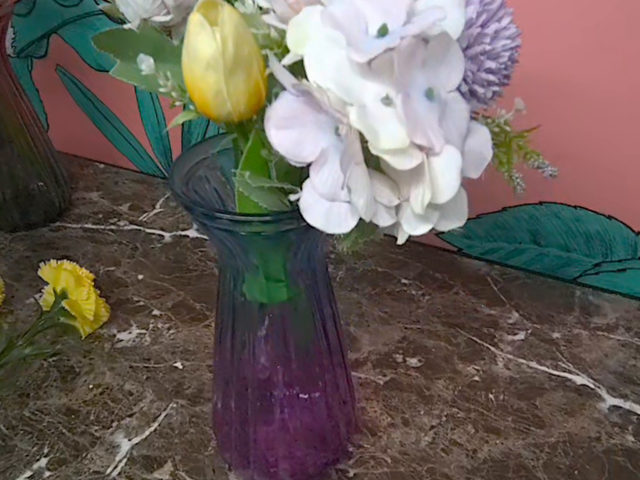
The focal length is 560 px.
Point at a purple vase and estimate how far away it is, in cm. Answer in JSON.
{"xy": [282, 393], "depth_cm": 35.3}
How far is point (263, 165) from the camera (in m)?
0.26
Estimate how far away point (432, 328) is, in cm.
54.6
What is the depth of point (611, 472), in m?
0.43
